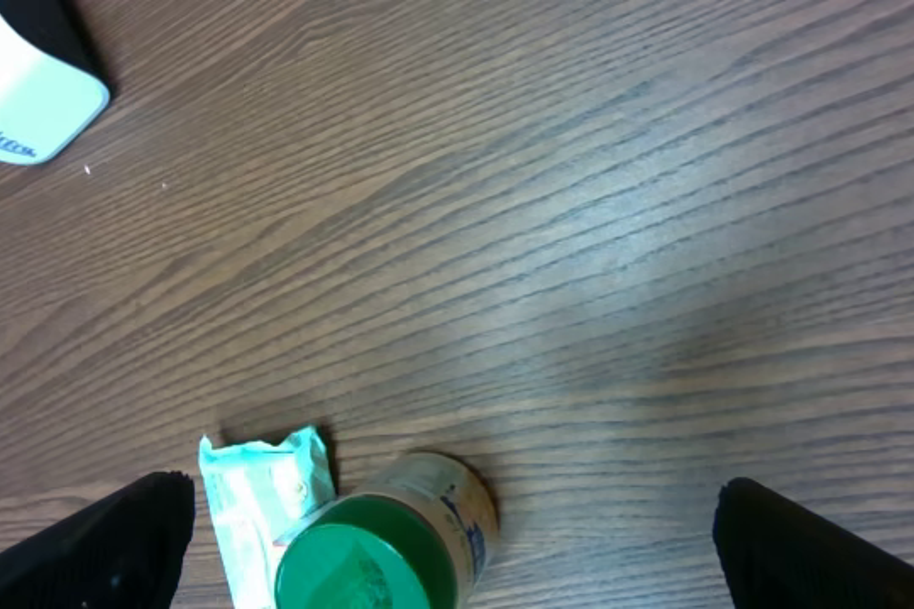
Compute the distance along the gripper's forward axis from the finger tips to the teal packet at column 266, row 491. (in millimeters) 137 mm ahead.
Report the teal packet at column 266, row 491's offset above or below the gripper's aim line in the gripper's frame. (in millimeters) The gripper should go 129 mm down.
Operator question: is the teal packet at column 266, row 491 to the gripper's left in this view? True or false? true
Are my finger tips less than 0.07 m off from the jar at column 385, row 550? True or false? false
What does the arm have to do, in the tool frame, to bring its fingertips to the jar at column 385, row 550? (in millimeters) In the end effector's own frame, reaching the jar at column 385, row 550 takes a move of 25 mm to the left, 85 mm down and 64 mm forward.
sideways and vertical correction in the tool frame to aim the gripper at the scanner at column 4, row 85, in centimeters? Shift 24.1 cm to the left and 5.6 cm up.
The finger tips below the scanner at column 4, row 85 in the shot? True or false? True.
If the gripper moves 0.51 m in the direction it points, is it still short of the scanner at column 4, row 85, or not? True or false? false
